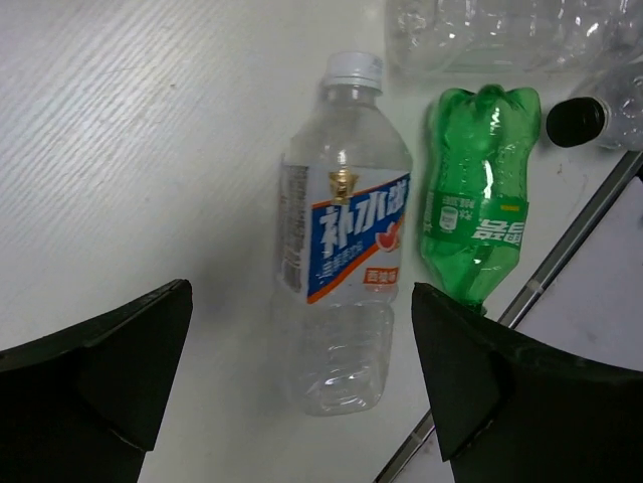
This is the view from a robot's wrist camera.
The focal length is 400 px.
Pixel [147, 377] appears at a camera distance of 11.2 centimetres.
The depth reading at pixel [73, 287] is 22.2 centimetres.
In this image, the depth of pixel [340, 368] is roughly 21.4 centimetres.
